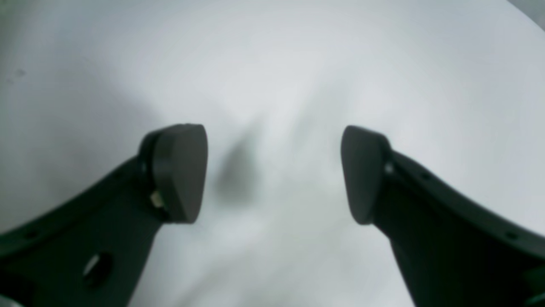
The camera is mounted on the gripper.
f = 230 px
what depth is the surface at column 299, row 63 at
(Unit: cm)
28.1 cm
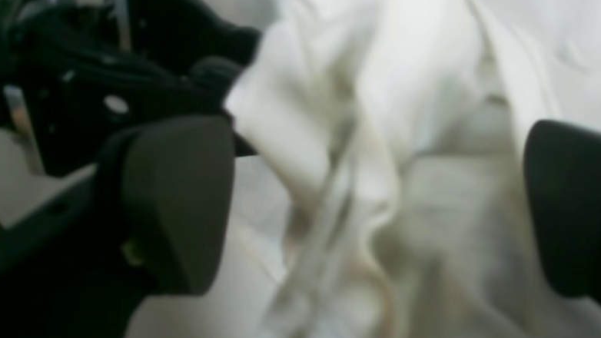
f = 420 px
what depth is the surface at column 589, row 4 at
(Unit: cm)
20.2 cm
